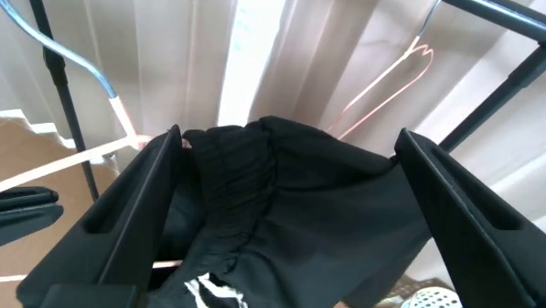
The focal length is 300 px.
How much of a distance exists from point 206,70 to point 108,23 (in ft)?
1.00

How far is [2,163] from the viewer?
1.20 m

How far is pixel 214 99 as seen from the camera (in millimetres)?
837

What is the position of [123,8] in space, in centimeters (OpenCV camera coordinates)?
(-38.7, -37.4, 74.3)

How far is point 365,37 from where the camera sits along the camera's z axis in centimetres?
58.7

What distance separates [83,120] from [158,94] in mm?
443

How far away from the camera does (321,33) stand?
620mm

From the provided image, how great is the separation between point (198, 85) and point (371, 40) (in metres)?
0.47

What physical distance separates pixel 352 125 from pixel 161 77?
1.817ft

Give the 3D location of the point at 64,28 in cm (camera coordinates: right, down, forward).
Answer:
(-62.3, -37.3, 85.4)

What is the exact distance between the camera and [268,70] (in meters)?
0.72

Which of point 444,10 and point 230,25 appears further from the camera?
point 230,25

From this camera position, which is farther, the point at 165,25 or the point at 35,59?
the point at 35,59

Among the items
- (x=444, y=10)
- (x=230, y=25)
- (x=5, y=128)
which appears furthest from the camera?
(x=5, y=128)

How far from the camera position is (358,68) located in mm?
634

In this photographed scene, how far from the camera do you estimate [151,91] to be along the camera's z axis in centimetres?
89.3

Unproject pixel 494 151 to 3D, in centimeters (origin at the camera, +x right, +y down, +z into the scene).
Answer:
(51.8, -0.5, 68.9)

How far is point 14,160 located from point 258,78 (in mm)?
1196

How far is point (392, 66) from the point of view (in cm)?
57.6

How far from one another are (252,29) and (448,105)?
45.4 centimetres

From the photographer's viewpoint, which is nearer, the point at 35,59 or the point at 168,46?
the point at 168,46

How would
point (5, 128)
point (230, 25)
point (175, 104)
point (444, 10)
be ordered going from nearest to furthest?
point (444, 10), point (230, 25), point (175, 104), point (5, 128)

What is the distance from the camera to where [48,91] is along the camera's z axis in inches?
44.71
